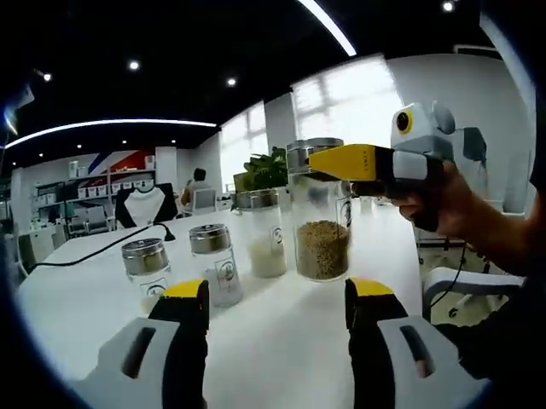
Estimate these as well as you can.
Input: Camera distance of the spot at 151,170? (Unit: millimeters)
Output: 3524
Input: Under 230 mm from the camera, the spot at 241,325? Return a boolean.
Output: True
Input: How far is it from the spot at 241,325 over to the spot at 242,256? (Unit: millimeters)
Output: 194
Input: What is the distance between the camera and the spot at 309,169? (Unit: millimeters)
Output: 134
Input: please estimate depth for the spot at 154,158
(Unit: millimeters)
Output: 3627
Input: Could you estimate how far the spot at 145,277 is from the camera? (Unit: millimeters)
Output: 105
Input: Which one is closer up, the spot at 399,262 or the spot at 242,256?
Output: spot at 399,262
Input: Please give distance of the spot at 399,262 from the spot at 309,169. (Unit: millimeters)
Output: 204
